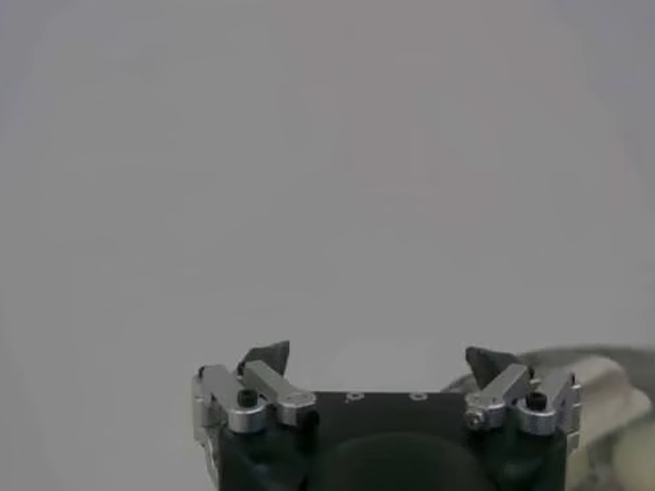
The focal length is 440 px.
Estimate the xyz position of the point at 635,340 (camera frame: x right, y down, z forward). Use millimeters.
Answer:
(523, 162, 705)

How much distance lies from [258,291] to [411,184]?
0.240 meters

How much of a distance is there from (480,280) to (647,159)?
0.326 m

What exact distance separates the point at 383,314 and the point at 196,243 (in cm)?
25.5

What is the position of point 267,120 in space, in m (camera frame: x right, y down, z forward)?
(-0.072, -0.150, 0.536)

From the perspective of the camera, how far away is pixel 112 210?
513 millimetres

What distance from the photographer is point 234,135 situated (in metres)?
0.531

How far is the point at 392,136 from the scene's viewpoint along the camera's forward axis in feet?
1.851

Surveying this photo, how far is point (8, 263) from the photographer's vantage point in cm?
49.8

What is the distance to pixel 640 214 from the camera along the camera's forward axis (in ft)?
2.142

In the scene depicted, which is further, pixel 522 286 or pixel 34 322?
pixel 522 286

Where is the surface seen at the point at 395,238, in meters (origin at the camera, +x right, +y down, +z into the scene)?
(0.090, -0.010, 0.574)

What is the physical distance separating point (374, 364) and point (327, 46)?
416 millimetres

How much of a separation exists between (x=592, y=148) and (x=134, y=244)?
63.0 cm

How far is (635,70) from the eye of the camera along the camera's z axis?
1.978 feet

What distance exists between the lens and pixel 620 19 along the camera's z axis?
1.935 feet

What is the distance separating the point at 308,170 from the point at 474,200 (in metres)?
0.228

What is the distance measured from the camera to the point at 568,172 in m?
0.609

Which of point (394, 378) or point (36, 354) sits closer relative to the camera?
point (36, 354)

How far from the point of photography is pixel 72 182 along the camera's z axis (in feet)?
1.648

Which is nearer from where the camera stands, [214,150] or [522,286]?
[214,150]
